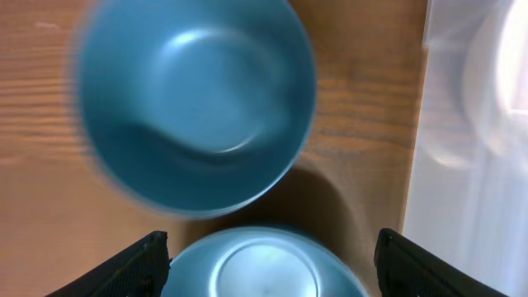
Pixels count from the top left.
Prompt: What left-right and up-down translation of the end effector aligns it with the light blue cup at <195, 69>, leaving depth alone, in cm?
Response: 6.2 left; 3.1 up

Prompt: Distance from the jaw tips to the light blue cup at <195, 69> along the approach axis, in cm?
Response: 17.3

